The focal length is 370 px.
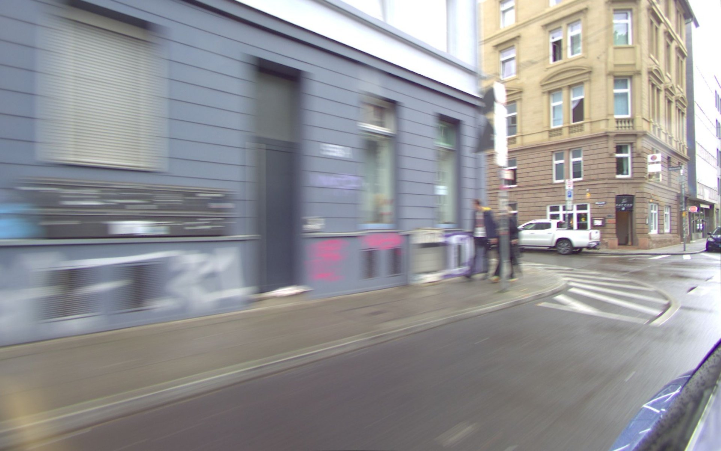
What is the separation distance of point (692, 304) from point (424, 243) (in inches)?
200

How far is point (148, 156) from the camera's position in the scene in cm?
518

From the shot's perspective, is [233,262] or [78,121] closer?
[78,121]

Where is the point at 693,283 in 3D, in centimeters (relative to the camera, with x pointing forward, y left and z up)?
(959, -870, -155)

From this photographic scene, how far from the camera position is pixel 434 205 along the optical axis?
8.80 metres

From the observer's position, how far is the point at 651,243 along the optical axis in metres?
21.1

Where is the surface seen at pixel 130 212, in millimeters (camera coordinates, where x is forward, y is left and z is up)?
(4740, 2870, 103)

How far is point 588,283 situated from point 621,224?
707 inches

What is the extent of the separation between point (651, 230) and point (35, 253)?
2725cm

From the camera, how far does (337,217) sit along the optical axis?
6995mm

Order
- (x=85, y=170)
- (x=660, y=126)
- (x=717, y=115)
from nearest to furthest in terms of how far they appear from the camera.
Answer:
(x=85, y=170), (x=660, y=126), (x=717, y=115)

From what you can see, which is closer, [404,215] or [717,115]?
[404,215]

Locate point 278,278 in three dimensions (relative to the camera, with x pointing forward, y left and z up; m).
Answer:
(6.41, 1.34, -0.95)

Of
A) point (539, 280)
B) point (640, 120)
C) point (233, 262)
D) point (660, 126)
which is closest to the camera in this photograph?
point (233, 262)

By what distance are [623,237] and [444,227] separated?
20.5 meters

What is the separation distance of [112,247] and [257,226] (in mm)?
2059

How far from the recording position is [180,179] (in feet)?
17.1

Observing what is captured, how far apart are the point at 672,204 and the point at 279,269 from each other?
99.3 ft

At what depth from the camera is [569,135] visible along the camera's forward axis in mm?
23029

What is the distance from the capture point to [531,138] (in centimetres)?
2498

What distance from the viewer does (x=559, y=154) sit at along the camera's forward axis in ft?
78.4

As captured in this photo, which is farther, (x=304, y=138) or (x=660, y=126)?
(x=660, y=126)

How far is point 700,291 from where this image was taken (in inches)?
334
